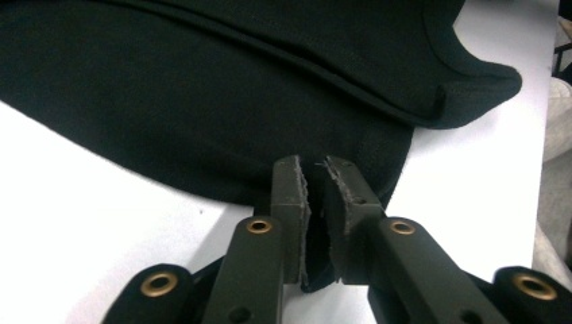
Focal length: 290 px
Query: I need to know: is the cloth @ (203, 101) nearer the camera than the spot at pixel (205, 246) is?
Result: Nope
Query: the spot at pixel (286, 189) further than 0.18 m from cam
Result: Nope
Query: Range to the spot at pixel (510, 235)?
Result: It's 12.5 cm away.
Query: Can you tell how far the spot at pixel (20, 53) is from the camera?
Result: Approximately 12.7 cm.
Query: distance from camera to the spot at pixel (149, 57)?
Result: Looks like 13.7 cm.
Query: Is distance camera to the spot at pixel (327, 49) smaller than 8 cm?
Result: Nope
